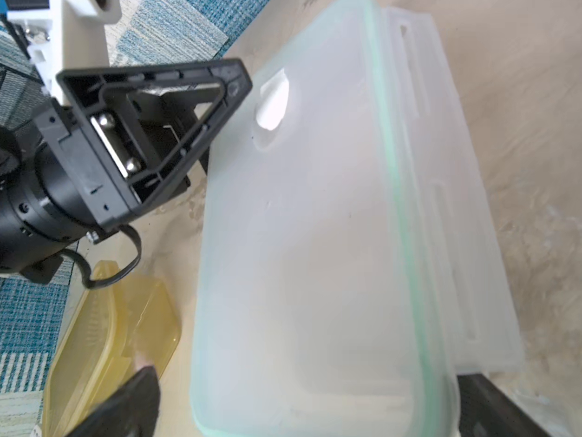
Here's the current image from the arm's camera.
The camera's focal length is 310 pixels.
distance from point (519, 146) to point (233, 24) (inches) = 16.7
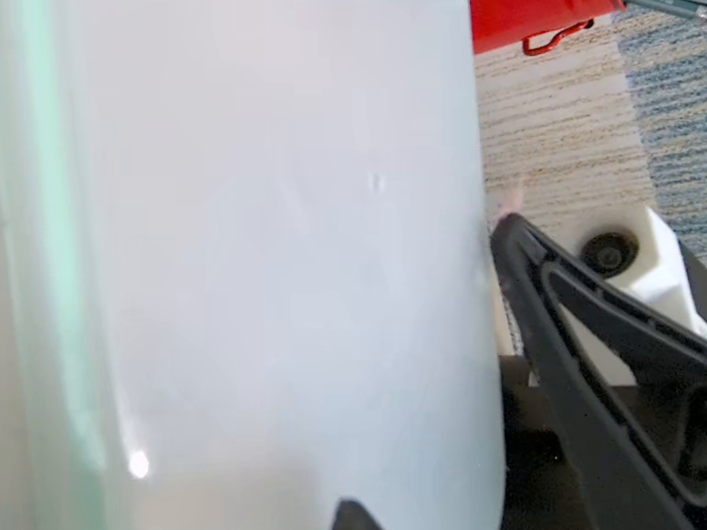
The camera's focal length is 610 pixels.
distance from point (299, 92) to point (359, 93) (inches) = 0.9
